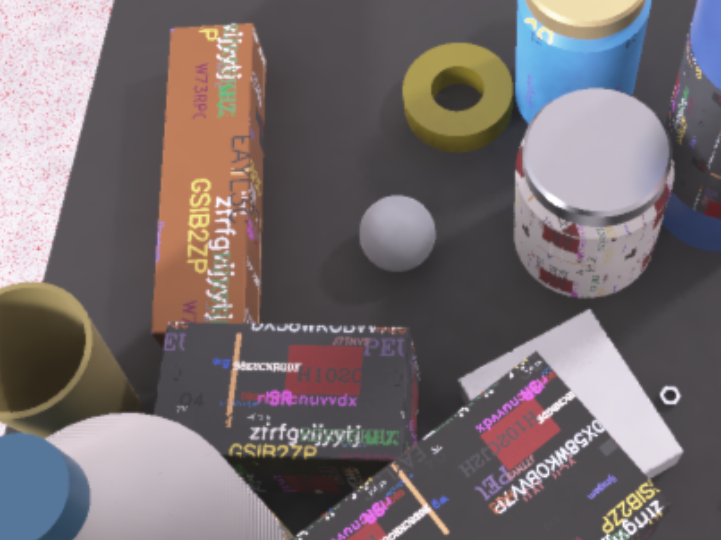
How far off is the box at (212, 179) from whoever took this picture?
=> Approx. 632 millimeters.
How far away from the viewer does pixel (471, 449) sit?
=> Approx. 300 millimeters.
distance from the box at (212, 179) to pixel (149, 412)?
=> Approx. 133 millimeters.
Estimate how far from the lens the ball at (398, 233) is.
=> Approx. 604 millimeters.
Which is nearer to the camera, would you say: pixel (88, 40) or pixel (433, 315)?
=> Pixel (433, 315).
